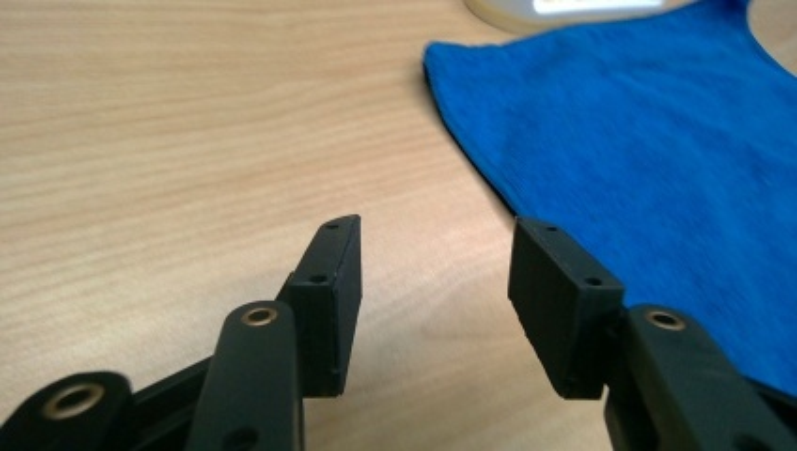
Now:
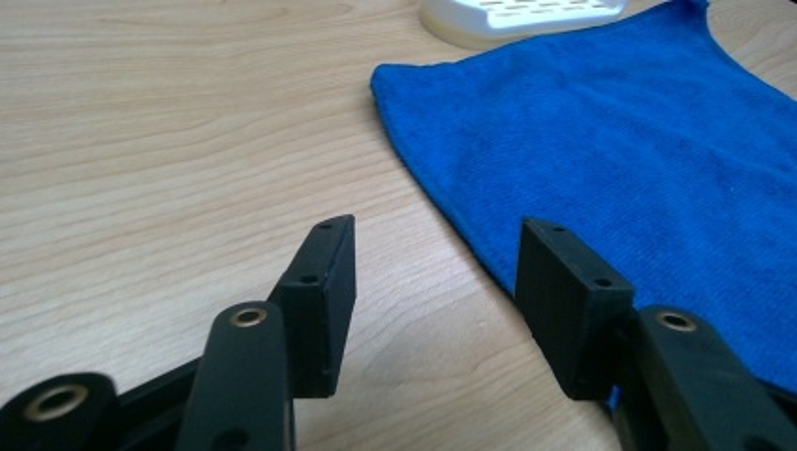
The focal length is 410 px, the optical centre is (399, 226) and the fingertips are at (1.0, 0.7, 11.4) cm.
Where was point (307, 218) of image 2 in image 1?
[366, 183]
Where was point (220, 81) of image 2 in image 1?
[277, 50]
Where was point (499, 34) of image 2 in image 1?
[541, 19]
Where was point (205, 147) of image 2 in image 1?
[266, 111]
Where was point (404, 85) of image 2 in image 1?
[453, 63]
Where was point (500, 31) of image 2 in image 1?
[544, 16]
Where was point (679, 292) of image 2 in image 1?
[718, 275]
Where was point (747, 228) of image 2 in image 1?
[782, 219]
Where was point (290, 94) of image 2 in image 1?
[343, 66]
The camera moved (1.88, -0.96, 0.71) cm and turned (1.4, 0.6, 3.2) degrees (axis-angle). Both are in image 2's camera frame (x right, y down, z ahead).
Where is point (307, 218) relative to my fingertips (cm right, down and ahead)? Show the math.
Match in image 1: (366, 183)
Lens distortion: small
With the camera's turn undone = (366, 183) rotated by (-1.4, -0.6, -3.2) degrees = (360, 195)
Disparity in x = 360 - 307 = 53 px
Pixels from centre = 360 - 399 = -39 px
Depth = (focal length × move right - pixels from centre × move ahead) / disparity = (410 × 1.88 - (-39) × 0.71) / 53 = (770.8 - (-27.69)) / 53 = 798.49 / 53 = 15.1 cm
Right of the camera = (x - centre x) × depth / focal length = (307 - 399) × 15.1 / 410 = -3.4 cm
Down from the camera = (y - centre y) × depth / focal length = (218 - 226) × 15.1 / 410 = -0.3 cm
Offset = (right, down, depth) - fingertips = (-3.4, -0.3, 15.1) - (1.0, 0.7, 11.4) = (-4.4, -1.0, 3.7) cm
Is that point where the fingertips would close? no
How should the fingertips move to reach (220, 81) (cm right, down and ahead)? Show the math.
Match in image 1: (277, 50)
Lens distortion: small
With the camera's turn undone = (277, 50) rotated by (-1.4, -0.6, -3.2) degrees = (264, 68)
Disparity in x = 264 - 220 = 44 px
Pixels from centre = 264 - 399 = -135 px
Depth = (focal length × move right - pixels from centre × move ahead) / disparity = (410 × 1.88 - (-135) × 0.71) / 44 = (770.8 - (-95.85)) / 44 = 866.65 / 44 = 19.7 cm
Right of the camera = (x - centre x) × depth / focal length = (220 - 399) × 19.7 / 410 = -8.6 cm
Down from the camera = (y - centre y) × depth / focal length = (81 - 226) × 19.7 / 410 = -7.0 cm
Offset = (right, down, depth) - fingertips = (-8.6, -7.0, 19.7) - (1.0, 0.7, 11.4) = (-9.6, -7.7, 8.3) cm
Is that point where the fingertips would close? no
